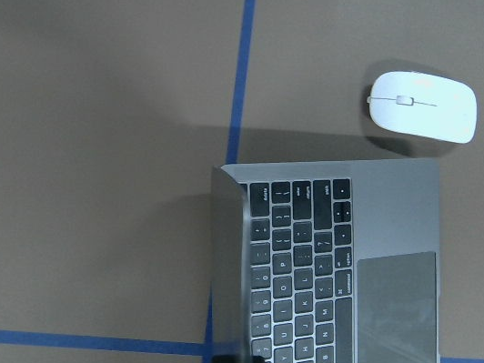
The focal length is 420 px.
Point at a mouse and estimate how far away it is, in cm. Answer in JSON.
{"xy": [418, 104], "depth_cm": 38.5}
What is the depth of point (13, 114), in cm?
33.8
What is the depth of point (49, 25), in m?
0.347
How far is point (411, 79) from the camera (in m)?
0.387
